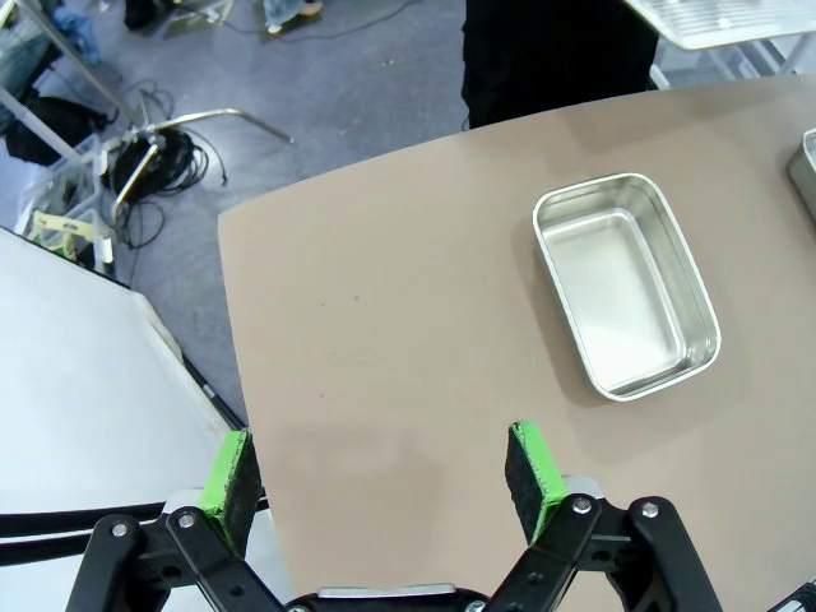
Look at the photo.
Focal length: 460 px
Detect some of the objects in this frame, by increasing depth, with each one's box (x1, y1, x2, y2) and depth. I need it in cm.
silver metal tray: [533, 173, 720, 402], 38.7 cm
metal stand: [14, 0, 295, 222], 136.1 cm
clear plastic bin: [15, 134, 103, 236], 147.7 cm
coiled black cable: [111, 129, 209, 204], 150.8 cm
black bag: [5, 96, 108, 166], 153.7 cm

